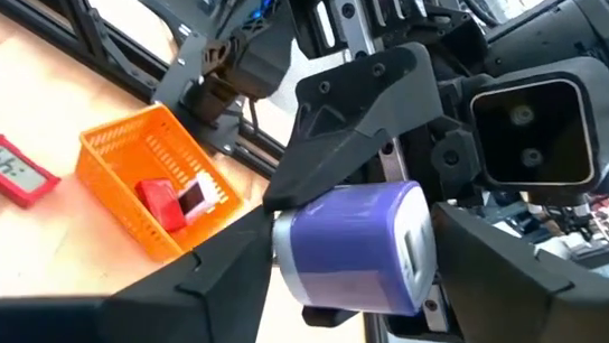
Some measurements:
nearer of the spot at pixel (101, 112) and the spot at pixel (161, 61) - the spot at pixel (101, 112)
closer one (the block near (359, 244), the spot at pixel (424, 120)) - the block near (359, 244)
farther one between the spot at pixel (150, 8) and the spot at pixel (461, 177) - the spot at pixel (150, 8)
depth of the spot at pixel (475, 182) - 16 cm
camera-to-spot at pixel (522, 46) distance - 19 cm
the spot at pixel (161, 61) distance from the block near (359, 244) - 51 cm
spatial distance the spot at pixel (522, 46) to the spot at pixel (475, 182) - 9 cm
